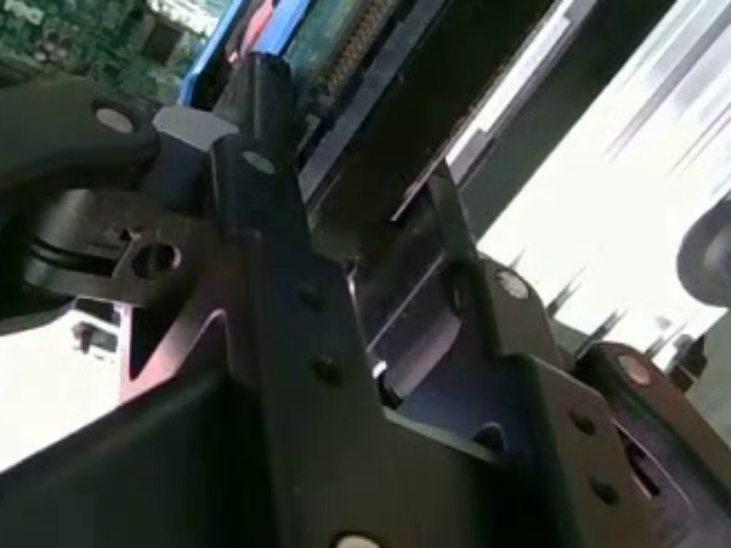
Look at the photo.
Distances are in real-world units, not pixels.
[INFO] the point at [50, 183] / the point at [270, 70] distance: 5.6 centimetres.
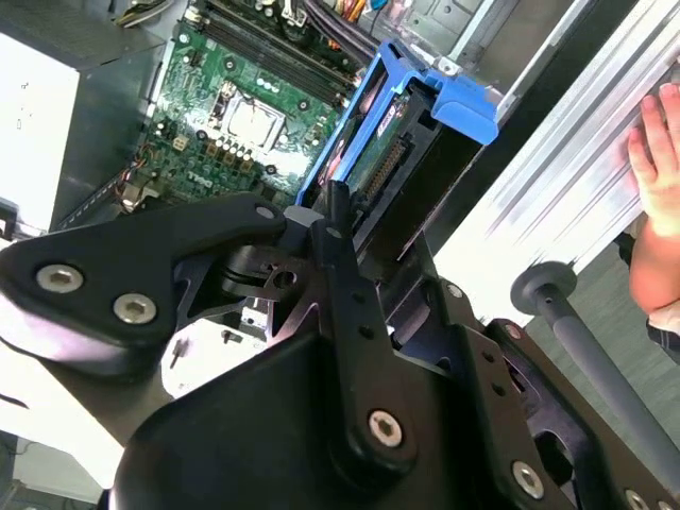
[INFO] the point at [454, 357] / the point at [21, 105] distance: 30.5 centimetres.
